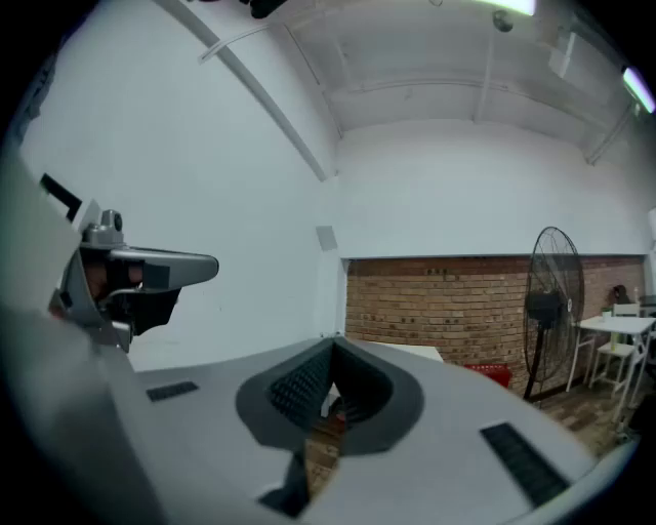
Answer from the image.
<question>please estimate depth for point (306, 209)
Use a full sentence.</question>
<answer>Relative to the camera, point (306, 209) sits at a depth of 1.143 metres.</answer>
<question>Estimate the camera's range to point (395, 243). Use a full sentence.</question>
<answer>The z-distance from the camera to point (395, 243) is 1.194 metres.</answer>
<question>Guess how far point (312, 312) is from the lens. Use a full sentence.</question>
<answer>Relative to the camera, point (312, 312) sits at a depth of 1.172 metres.</answer>
